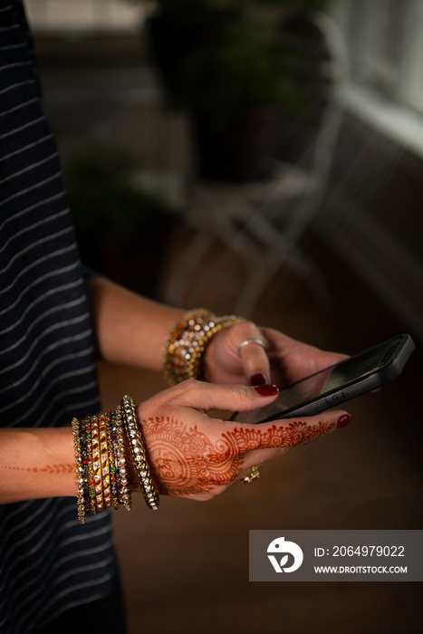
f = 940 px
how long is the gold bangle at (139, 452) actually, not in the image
3.1 in
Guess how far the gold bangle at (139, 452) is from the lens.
24.7 in
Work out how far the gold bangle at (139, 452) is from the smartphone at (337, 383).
5.7 in
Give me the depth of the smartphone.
25.5 in
